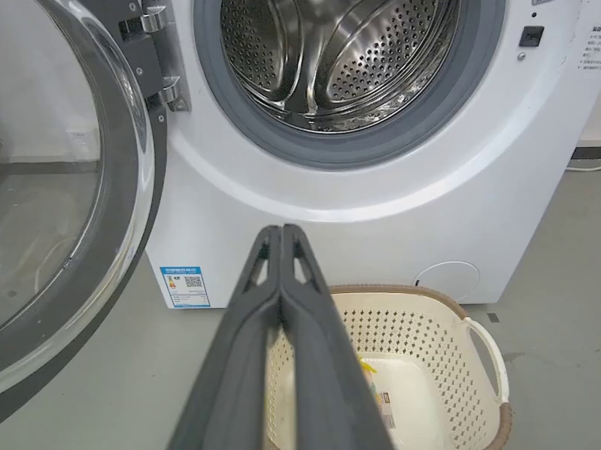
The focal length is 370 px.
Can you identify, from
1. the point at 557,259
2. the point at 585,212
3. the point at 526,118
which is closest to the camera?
the point at 526,118

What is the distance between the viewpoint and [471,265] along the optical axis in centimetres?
60.8

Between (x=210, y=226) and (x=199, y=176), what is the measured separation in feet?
0.288

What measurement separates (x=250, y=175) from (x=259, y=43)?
14.61 inches

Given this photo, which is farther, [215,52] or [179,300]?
[179,300]

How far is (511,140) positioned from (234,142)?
1.163 ft

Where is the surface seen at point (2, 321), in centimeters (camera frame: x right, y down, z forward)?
(-25.1, 8.2, 29.8)

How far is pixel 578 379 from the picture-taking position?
59.8 centimetres

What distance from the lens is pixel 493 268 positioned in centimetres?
61.4

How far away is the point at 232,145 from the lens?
485 mm

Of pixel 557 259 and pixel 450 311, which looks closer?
pixel 450 311

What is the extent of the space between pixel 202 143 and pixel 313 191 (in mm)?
167

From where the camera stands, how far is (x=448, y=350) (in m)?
0.546

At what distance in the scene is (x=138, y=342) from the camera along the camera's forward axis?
66.1 cm

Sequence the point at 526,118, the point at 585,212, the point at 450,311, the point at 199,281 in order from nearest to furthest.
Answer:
the point at 526,118 < the point at 450,311 < the point at 199,281 < the point at 585,212

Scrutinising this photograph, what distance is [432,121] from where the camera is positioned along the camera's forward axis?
46.5 cm

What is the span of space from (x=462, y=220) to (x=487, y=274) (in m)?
0.143

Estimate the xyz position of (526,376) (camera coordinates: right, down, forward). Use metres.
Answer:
(0.366, 0.248, 0.605)

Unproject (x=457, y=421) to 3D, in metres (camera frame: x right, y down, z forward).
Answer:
(0.214, 0.271, 0.510)

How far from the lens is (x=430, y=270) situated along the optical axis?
0.613 meters

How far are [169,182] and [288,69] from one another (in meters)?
0.422

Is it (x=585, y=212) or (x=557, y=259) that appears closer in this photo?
(x=557, y=259)

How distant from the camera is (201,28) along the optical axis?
0.392 m
